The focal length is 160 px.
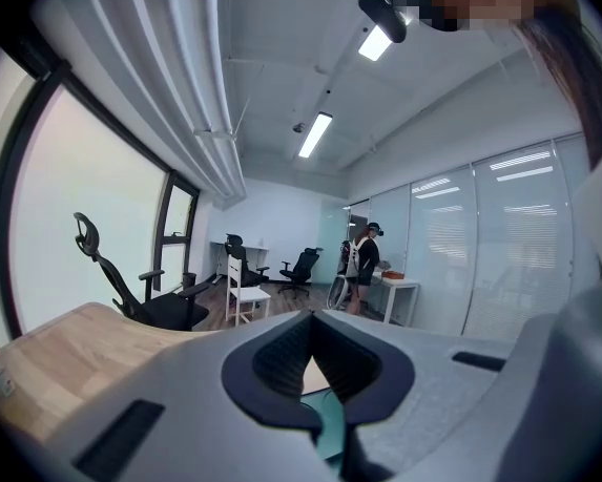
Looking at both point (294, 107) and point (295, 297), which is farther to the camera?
point (295, 297)

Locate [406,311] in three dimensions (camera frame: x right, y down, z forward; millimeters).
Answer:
(1675, 1157, 2127)

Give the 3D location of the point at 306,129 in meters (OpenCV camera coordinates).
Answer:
(0.077, -2.138, 2.637)

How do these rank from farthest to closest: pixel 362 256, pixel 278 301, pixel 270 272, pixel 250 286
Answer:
pixel 270 272 > pixel 278 301 > pixel 250 286 > pixel 362 256

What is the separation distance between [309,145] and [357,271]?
2275 millimetres

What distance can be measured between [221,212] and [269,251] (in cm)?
146.5

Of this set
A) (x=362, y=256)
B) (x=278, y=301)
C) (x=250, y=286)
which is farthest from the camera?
(x=278, y=301)

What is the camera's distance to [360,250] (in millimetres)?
2063

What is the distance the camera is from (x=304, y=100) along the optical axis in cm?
202.3

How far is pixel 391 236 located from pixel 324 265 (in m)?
1.967

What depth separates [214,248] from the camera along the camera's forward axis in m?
3.322

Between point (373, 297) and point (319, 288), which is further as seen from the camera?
point (319, 288)

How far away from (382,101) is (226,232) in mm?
4034

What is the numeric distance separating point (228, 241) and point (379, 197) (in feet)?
10.050

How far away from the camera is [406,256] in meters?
2.349

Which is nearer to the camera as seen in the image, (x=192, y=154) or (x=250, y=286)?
(x=192, y=154)

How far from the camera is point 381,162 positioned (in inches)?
119.17

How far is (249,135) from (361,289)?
12.356 ft

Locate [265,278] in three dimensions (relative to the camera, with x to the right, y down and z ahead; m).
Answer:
(-0.623, 0.659, 2.692)

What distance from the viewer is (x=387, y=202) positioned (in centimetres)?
289.9

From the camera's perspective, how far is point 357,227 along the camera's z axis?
12.670 feet

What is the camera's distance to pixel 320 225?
4160 millimetres

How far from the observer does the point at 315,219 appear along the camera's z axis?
162.28 inches
